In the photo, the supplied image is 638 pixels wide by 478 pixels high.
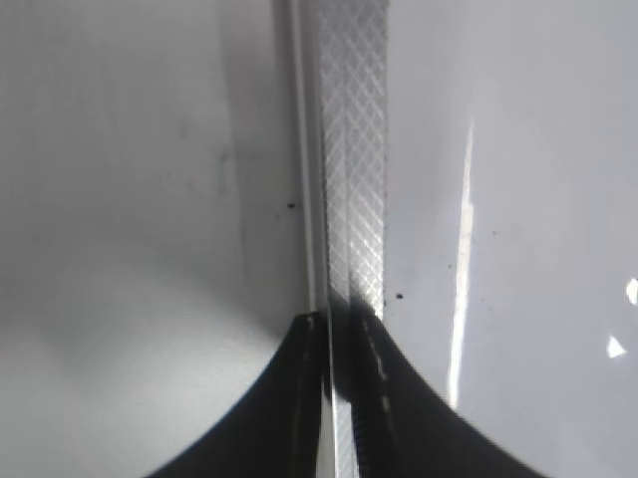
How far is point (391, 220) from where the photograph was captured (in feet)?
0.397

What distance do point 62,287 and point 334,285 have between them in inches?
2.38

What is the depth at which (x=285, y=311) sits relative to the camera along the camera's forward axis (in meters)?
0.125

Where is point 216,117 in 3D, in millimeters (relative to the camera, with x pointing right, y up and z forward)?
(-22, 22, 104)

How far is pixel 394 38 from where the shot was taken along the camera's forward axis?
10.6 cm

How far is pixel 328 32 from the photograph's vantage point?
98 millimetres

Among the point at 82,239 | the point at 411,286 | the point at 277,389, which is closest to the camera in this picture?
the point at 277,389

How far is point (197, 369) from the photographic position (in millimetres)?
124

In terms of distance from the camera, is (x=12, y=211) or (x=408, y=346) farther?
(x=408, y=346)

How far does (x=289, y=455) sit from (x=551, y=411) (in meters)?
0.128

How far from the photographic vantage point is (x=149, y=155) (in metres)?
0.103

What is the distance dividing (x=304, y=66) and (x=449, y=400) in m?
0.108

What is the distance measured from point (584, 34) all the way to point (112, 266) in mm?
122

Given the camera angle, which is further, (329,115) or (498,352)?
(498,352)

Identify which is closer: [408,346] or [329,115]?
[329,115]

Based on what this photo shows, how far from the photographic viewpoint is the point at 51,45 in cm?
9.3

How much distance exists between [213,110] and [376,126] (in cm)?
3.5

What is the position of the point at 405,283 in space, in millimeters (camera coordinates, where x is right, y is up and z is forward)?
(23, -16, 129)

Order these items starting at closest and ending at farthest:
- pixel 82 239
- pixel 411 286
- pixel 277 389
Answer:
pixel 277 389, pixel 82 239, pixel 411 286

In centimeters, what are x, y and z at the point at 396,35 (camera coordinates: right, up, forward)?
(1.7, 4.0, 10.6)

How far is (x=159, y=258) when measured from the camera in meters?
0.111

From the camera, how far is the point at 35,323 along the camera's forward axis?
0.110 meters

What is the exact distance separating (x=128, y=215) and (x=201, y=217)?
1.5 centimetres
